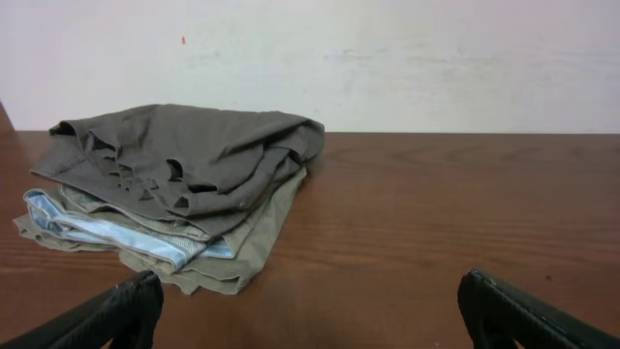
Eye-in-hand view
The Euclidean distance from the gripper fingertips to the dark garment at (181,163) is 23.8cm.
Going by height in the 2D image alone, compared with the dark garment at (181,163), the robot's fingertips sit lower.
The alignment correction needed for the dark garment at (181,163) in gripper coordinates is 12.2cm to the left and 4.7cm down.
